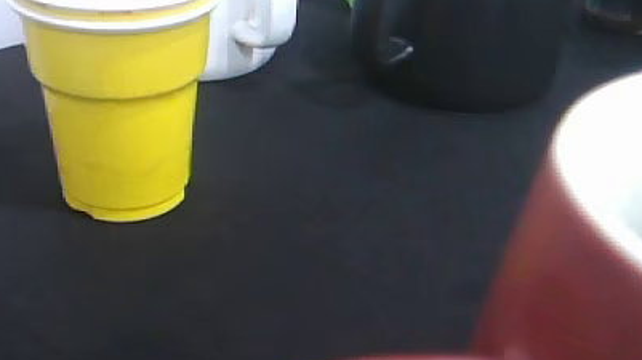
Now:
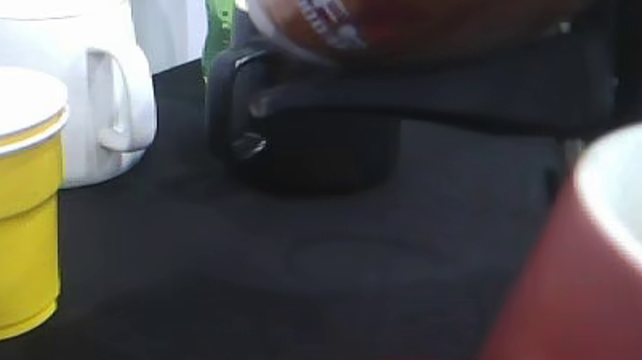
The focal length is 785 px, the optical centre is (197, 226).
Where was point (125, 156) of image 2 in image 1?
[257, 52]
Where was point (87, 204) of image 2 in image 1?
[220, 98]
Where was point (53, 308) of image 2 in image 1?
[182, 196]
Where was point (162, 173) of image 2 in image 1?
[293, 75]
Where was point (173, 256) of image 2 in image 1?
[304, 159]
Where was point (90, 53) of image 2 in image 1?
out of view
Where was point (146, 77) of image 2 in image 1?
out of view
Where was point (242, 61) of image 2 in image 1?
out of view
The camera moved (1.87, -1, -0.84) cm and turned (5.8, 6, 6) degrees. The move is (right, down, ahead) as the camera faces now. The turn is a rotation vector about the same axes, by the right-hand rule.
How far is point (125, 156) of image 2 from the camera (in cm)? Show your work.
In image 1: (257, 52)
Lens distortion: small
Without the rotation = (257, 52) rotated by (-5.8, -6, -6) degrees = (160, 133)
Shift in x = 160 - 125 = 35 px
Pixels from centre = 160 - 197 = -37 px
Depth = (focal length * move right - pixels from centre * move ahead) / shift = (785 * 1.87 - (-37) * (-0.84)) / 35 = (1467.95 - 31.08) / 35 = 1436.87 / 35 = 41.1 cm
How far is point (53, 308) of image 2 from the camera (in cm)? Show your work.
In image 1: (182, 196)
Lens distortion: small
Without the rotation = (182, 196) rotated by (-5.8, -6, -6) degrees = (100, 282)
Shift in x = 100 - 53 = 47 px
Pixels from centre = 100 - 197 = -97 px
Depth = (focal length * move right - pixels from centre * move ahead) / shift = (785 * 1.87 - (-97) * (-0.84)) / 47 = (1467.95 - 81.48) / 47 = 1386.47 / 47 = 29.5 cm
